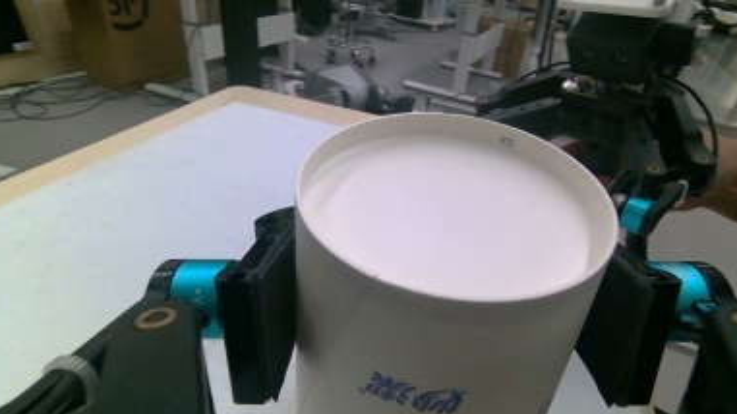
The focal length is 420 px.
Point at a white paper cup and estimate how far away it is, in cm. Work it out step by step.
Pixel: (459, 219)
Endpoints: (298, 287), (592, 294)
Apparent size = √((592 − 298)² + (294 − 287)²) = 294 px
True size ≈ 5.3 cm
Depth = focal length × true size / apparent size = 420 × 5.3 / 294 = 7.6 cm
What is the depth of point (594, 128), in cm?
23.5
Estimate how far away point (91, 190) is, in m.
0.379
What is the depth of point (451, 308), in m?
0.064
